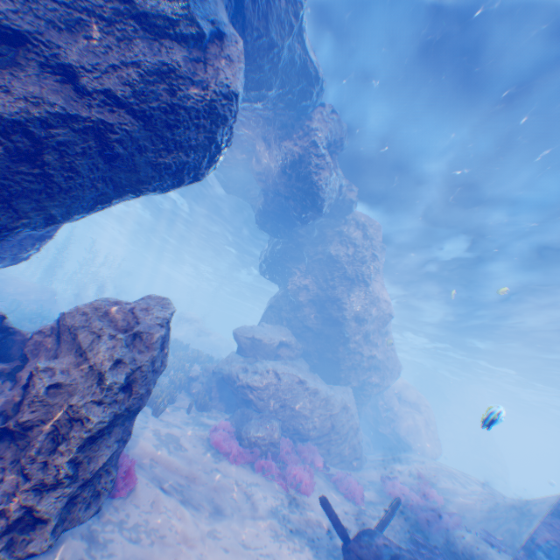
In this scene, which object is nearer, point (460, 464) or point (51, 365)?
point (51, 365)

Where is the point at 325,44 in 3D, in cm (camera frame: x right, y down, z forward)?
(144, -741, 880)

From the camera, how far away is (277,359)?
15281mm

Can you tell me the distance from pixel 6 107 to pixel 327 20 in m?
8.64

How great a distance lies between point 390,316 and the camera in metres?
16.2

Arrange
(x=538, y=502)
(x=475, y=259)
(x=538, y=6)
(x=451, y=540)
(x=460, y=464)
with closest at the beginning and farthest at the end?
(x=538, y=6)
(x=451, y=540)
(x=538, y=502)
(x=475, y=259)
(x=460, y=464)

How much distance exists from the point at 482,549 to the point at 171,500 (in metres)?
8.43

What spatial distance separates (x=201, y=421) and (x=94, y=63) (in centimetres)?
1207

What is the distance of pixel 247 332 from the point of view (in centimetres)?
1464

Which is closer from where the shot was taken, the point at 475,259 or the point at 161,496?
the point at 161,496

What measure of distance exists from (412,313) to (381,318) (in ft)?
42.0

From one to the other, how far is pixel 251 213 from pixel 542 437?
88301mm

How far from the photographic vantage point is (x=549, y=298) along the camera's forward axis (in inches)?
637

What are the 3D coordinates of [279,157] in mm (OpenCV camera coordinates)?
(-16, -4567, 10477)

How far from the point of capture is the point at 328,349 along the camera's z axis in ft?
51.5

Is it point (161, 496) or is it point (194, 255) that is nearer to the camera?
point (161, 496)

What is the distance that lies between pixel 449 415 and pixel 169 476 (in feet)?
156

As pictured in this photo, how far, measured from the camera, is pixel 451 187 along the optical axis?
1187 centimetres

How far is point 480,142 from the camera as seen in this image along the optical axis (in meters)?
9.66

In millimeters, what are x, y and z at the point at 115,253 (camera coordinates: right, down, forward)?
(-39614, -6410, 67250)

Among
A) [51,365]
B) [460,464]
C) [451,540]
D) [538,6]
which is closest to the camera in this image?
[51,365]

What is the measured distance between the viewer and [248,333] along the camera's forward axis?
575 inches

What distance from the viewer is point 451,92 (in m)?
8.64
